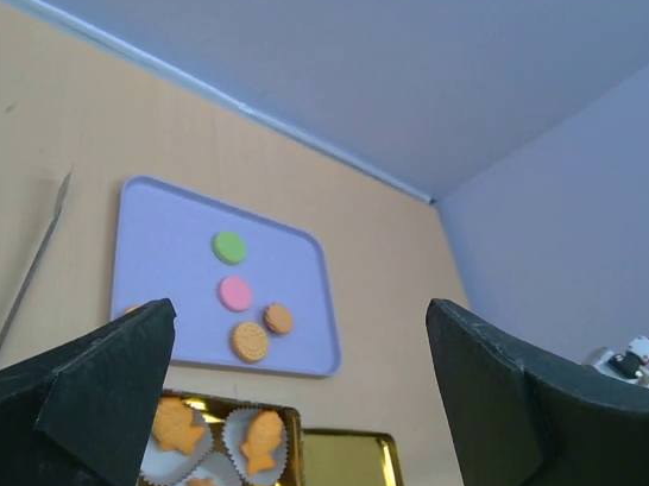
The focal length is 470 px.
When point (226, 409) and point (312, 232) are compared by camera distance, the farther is point (312, 232).
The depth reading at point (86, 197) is 19 inches.
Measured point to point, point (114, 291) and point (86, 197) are 4 inches apart.
